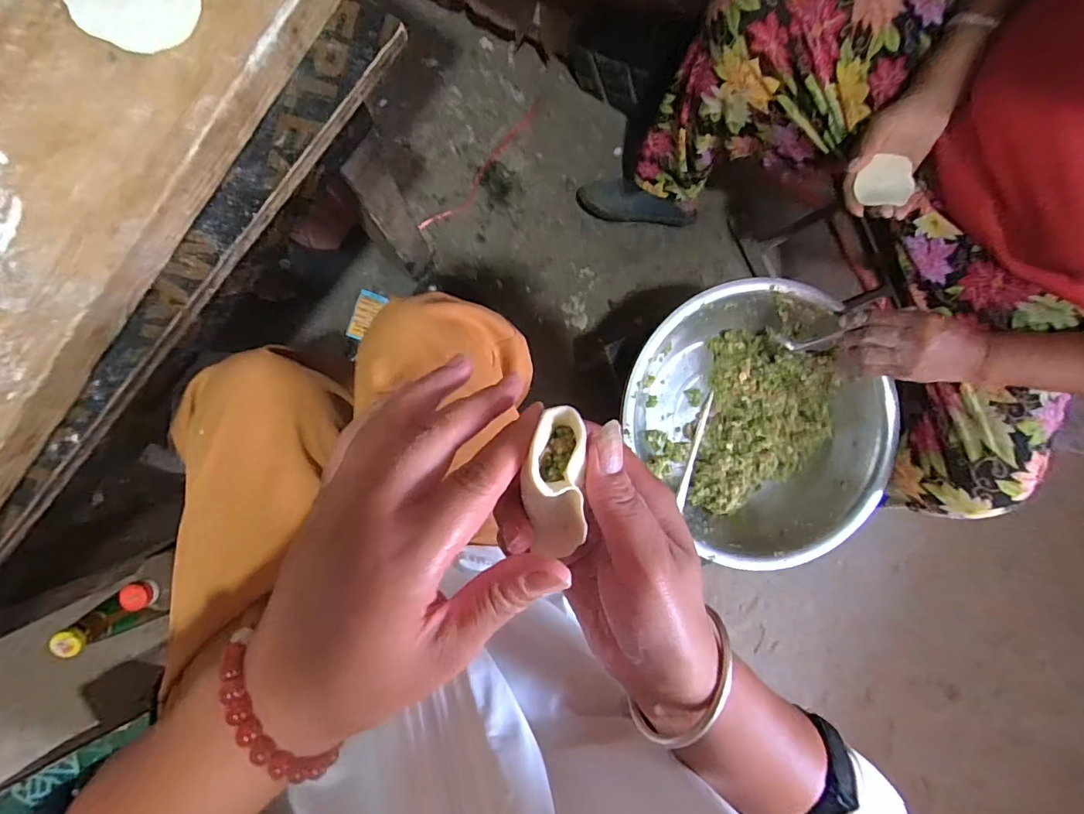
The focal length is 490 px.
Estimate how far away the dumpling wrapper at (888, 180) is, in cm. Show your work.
Edges: (852, 185), (916, 185)
Real span ≈ 7.1 cm
Span in pixels = 916 - 852 = 64 px
Depth = focal length · real span / span in pixels = 490 · 7.1 / 64 = 54.4 cm
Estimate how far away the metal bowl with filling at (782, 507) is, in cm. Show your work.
Edges: (760, 276), (760, 571)
Real span ≈ 37.8 cm
Span in pixels = 571 - 276 = 295 px
Depth = focal length · real span / span in pixels = 490 · 37.8 / 295 = 62.8 cm
